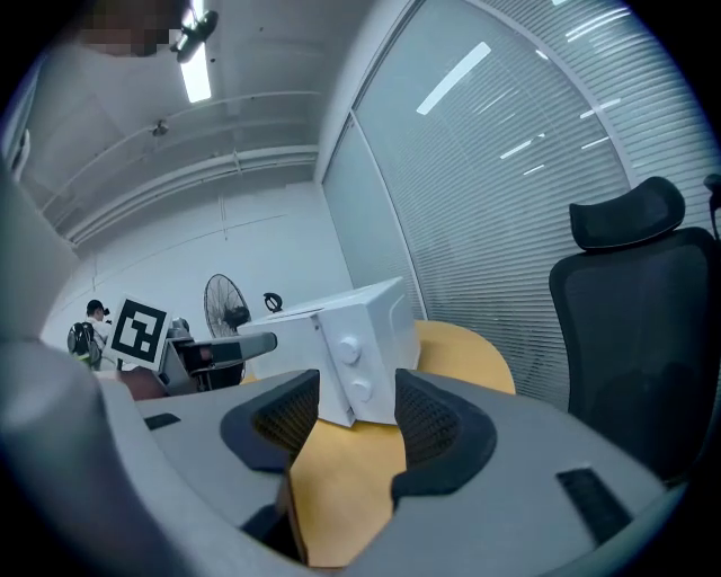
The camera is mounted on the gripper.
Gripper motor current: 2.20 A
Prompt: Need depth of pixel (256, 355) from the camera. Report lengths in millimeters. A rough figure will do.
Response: 178 millimeters

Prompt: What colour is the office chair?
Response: The office chair is black.

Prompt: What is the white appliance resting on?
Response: A yellowish wood-toned table.

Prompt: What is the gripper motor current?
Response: 2.20 A

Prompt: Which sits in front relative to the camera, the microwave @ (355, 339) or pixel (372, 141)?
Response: the microwave @ (355, 339)

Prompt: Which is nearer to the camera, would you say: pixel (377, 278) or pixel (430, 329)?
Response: pixel (430, 329)

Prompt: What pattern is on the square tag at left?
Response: It has a black and white blocky marker pattern, like a fiducial code.

